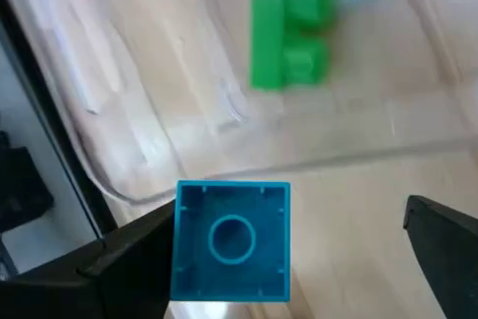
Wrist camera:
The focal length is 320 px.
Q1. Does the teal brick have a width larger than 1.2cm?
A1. yes

